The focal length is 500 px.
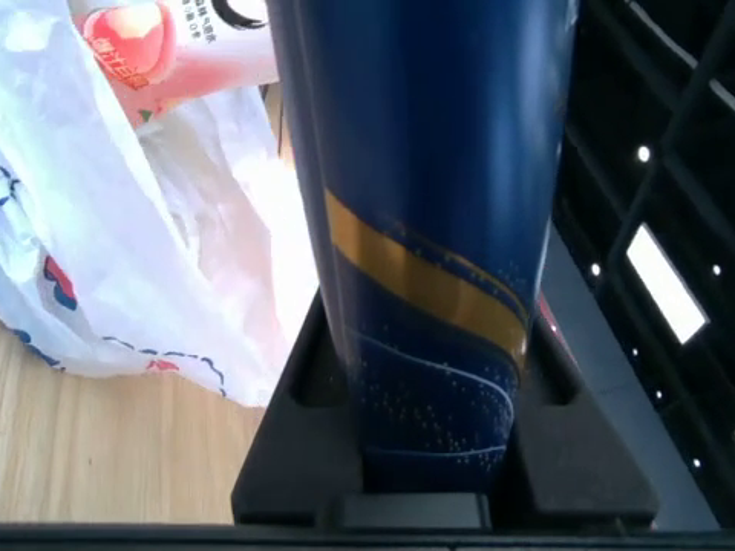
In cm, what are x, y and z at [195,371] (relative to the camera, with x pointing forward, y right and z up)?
(18.0, -6.2, -3.4)

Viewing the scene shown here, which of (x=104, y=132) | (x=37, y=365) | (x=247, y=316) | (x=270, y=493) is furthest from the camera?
(x=247, y=316)

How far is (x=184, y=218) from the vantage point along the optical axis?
325 millimetres

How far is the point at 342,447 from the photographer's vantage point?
0.07 m

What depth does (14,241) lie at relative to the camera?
0.18 meters

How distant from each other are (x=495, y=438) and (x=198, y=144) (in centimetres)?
31.8

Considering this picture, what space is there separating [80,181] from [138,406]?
153 mm

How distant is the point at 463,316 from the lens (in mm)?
57

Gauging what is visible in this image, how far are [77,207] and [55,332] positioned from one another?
0.08m

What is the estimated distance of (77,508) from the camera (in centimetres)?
19.1

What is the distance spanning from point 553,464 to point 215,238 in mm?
291

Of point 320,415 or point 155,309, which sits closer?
point 320,415

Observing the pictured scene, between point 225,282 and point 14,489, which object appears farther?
point 225,282

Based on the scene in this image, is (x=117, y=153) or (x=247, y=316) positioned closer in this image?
(x=117, y=153)

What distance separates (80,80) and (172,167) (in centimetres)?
19.6

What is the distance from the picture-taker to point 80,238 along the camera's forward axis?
147 millimetres

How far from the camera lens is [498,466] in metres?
0.07

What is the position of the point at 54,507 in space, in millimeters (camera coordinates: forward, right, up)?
(182, -113, -84)

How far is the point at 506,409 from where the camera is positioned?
67 mm

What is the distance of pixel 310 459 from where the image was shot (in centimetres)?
7.0

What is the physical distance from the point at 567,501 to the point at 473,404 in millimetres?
17

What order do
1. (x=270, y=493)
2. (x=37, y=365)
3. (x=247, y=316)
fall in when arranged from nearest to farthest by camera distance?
(x=270, y=493) < (x=37, y=365) < (x=247, y=316)

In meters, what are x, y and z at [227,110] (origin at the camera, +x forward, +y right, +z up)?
(0.334, -0.093, 0.110)
